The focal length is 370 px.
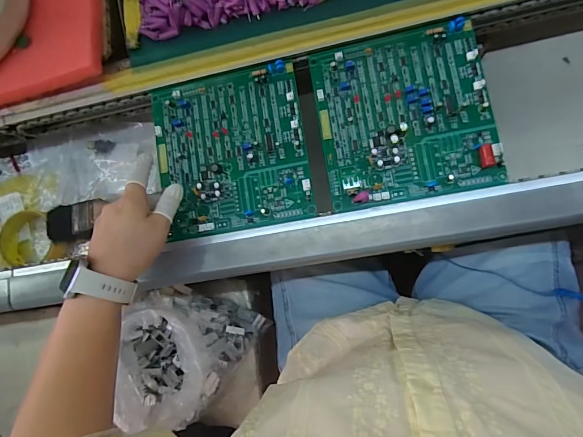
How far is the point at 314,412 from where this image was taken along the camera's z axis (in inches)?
10.66

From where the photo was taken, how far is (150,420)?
0.501 metres

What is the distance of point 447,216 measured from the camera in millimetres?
373

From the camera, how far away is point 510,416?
0.770 ft

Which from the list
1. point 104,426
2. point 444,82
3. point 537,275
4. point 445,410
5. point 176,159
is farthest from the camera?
point 537,275

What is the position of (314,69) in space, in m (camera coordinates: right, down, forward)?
(0.027, -0.171, 0.424)

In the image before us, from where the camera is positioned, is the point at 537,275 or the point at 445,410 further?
the point at 537,275

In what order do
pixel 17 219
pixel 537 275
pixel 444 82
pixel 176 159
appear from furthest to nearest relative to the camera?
pixel 17 219 > pixel 537 275 > pixel 176 159 > pixel 444 82

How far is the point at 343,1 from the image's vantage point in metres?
0.408

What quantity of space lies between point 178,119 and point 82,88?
0.420ft

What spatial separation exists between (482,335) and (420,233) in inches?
4.35

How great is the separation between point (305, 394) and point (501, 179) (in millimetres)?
284

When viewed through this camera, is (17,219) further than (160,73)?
Yes

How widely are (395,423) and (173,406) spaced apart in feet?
1.227

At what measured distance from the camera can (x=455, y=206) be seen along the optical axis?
1.216 ft

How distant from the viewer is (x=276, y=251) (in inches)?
15.64

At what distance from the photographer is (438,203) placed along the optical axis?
1.225 ft

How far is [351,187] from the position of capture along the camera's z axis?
375 mm

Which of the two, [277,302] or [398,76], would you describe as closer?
[398,76]

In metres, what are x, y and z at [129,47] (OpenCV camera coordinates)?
(-0.197, -0.209, 0.451)

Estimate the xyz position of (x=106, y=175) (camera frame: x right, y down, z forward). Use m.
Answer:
(-0.270, -0.063, 0.537)

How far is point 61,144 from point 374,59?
18.45 inches

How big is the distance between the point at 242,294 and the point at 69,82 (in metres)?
0.396
